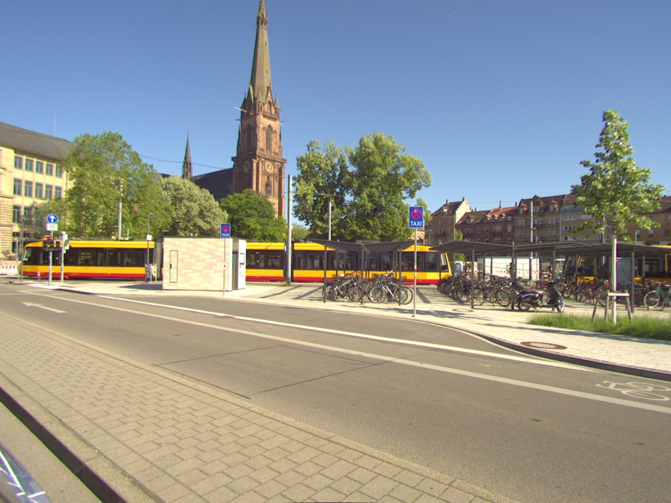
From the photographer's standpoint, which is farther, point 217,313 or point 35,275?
point 35,275

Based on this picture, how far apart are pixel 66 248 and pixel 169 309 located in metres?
22.3

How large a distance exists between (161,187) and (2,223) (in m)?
24.2

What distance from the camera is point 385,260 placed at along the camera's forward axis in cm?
3262

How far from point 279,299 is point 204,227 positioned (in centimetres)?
5741

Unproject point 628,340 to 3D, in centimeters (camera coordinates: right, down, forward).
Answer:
(628, 185, 901)

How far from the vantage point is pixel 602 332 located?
1042 cm

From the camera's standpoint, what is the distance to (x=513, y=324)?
39.0 feet

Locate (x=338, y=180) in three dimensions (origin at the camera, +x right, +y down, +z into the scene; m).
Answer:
(0.43, -11.17, 67.13)

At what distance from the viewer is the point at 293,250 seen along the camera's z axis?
33435 millimetres

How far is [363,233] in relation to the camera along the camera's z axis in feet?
190

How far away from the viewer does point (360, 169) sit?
203ft

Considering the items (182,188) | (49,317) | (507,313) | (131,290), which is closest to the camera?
(49,317)

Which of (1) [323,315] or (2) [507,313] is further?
(2) [507,313]

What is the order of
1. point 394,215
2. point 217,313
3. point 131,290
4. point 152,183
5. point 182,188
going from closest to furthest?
point 217,313 → point 131,290 → point 394,215 → point 152,183 → point 182,188

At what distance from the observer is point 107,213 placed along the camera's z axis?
59.4 m

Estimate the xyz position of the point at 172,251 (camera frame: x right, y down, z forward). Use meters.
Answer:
(-8.74, 0.00, 22.38)

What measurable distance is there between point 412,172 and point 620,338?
51856mm

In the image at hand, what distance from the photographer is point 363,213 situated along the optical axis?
64.0 m

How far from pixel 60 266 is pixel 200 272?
1576 cm

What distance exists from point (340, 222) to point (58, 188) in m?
53.5

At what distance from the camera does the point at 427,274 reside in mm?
32232

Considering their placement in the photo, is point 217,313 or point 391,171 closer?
point 217,313
